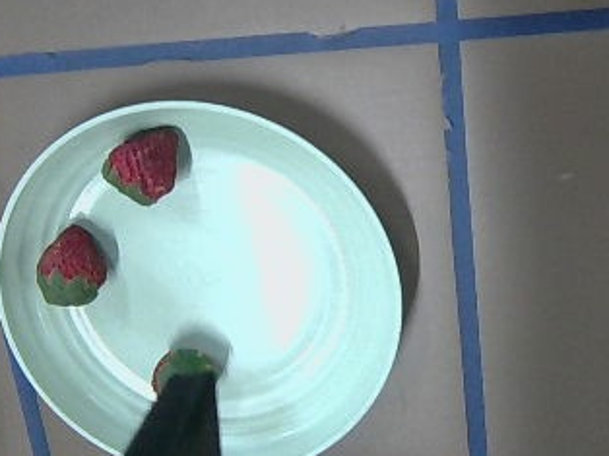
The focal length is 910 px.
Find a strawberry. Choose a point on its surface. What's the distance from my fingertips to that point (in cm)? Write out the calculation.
Where the fingertips would meet: at (486, 396), depth ≈ 15.9 cm
Strawberry: at (68, 266), depth ≈ 42.5 cm
Ahead = object depth − fingertip depth = 42.5 − 15.9 = 26.6 cm
Right of the fingertips ≈ -17.7 cm
Down from the fingertips ≈ 0.4 cm
Straight-line distance = √(ahead² + right² + down²) = √(26.6² + (-17.7)² + 0.4²) = 32.0 cm
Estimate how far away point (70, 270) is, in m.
0.425
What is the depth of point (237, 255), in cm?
44.3
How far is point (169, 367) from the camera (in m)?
0.444
